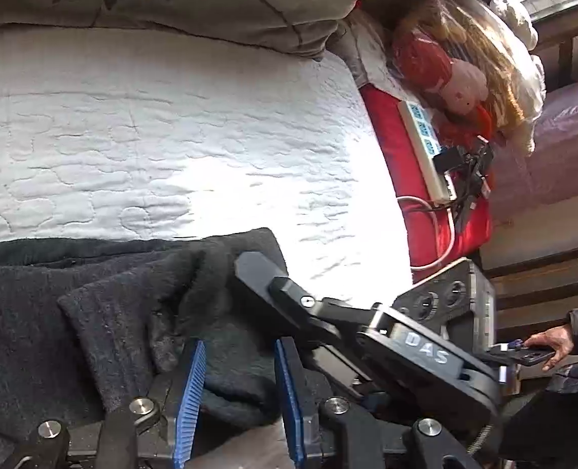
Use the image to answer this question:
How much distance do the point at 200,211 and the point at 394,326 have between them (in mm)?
157

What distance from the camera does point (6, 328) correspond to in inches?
3.14

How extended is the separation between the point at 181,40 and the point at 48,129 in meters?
0.17

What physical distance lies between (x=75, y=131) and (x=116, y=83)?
58mm

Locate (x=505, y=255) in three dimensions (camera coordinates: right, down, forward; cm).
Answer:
(156.2, 9.9, 184.6)

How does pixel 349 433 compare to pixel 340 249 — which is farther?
pixel 340 249

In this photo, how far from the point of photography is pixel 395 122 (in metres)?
0.58

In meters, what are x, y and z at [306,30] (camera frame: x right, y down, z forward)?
(0.032, -0.254, 0.329)

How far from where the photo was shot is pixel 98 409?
0.352 feet

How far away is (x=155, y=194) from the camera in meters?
0.20

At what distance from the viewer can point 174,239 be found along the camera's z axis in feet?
0.66

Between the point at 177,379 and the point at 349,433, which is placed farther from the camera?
the point at 177,379

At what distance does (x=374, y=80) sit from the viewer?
57.8cm

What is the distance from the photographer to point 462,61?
608 millimetres

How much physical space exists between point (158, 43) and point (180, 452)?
0.31 meters

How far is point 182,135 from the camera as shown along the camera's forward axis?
22.7cm

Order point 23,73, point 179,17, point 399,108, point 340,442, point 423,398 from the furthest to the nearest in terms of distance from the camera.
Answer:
1. point 399,108
2. point 179,17
3. point 23,73
4. point 423,398
5. point 340,442

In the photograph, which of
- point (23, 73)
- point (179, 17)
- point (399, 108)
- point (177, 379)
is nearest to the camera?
point (177, 379)

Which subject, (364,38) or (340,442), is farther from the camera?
(364,38)

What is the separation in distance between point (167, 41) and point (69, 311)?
0.867 ft

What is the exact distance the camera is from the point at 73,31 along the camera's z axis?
0.18m

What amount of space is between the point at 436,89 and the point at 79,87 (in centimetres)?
77.0

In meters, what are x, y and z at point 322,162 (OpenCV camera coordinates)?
(0.038, -0.079, 0.336)
